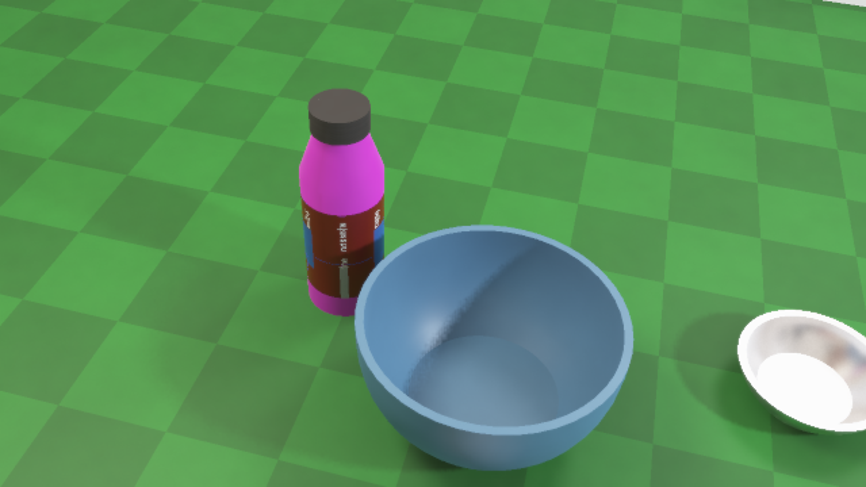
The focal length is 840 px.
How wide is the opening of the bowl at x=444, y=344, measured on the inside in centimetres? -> 12.2 cm
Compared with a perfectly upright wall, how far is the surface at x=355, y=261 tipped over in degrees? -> 0 deg
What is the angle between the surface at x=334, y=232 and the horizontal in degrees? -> 90 deg
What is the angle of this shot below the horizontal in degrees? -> 43 deg
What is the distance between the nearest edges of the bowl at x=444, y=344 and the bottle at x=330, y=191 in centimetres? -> 2.2 cm
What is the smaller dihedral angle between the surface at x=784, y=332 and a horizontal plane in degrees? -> 58 deg
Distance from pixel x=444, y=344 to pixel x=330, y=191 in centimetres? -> 10.7 cm
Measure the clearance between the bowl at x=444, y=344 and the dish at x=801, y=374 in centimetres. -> 7.3 cm
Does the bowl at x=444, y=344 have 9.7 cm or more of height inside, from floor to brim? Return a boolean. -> false
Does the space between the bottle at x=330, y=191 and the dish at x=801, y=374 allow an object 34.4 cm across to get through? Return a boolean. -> false
